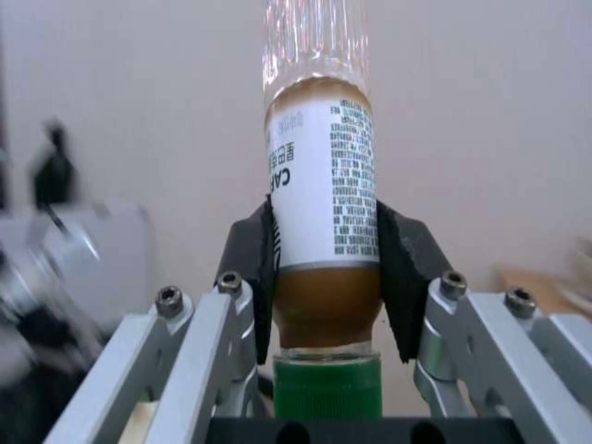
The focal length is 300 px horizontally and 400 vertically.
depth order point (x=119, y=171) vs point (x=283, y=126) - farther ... Point (x=119, y=171)
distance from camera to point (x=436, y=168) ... 0.630 meters
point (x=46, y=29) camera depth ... 1.269 meters
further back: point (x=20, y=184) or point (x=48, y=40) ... Point (x=20, y=184)
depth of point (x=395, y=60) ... 0.642 meters
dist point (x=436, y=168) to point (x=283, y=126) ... 0.591 meters
